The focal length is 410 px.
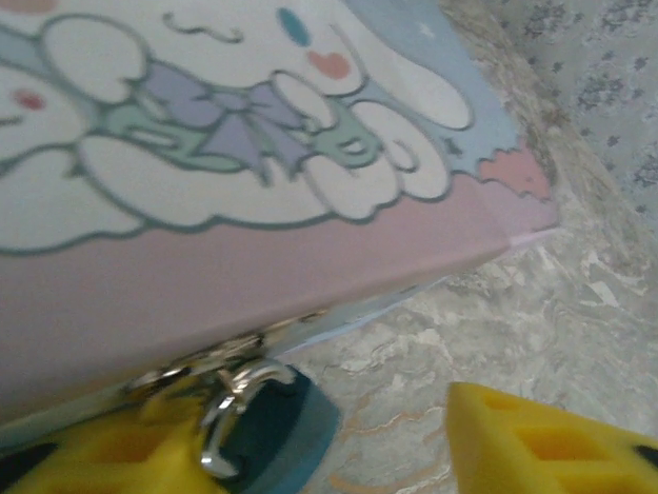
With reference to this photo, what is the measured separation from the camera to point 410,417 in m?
0.139

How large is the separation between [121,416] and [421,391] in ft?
0.341

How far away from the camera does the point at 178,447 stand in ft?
0.208

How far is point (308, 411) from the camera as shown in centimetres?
7.8

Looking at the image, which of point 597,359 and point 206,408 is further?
point 597,359

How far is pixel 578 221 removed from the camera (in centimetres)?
32.5

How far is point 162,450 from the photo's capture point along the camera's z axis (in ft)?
0.205

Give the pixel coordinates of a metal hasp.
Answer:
(195, 366)

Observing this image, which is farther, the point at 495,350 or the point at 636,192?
the point at 636,192

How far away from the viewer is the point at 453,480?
0.136 metres

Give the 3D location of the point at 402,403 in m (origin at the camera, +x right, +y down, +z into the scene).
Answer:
(0.025, 0.053, 0.140)

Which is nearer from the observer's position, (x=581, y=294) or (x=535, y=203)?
(x=535, y=203)

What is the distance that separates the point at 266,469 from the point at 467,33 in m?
0.436

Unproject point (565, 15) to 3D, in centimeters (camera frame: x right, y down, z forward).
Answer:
(29.1, -28.5, 49.9)

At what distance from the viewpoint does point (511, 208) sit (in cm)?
8.2

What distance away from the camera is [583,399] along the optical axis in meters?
0.205

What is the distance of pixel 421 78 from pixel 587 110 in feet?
1.758

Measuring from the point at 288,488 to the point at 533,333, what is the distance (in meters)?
0.174
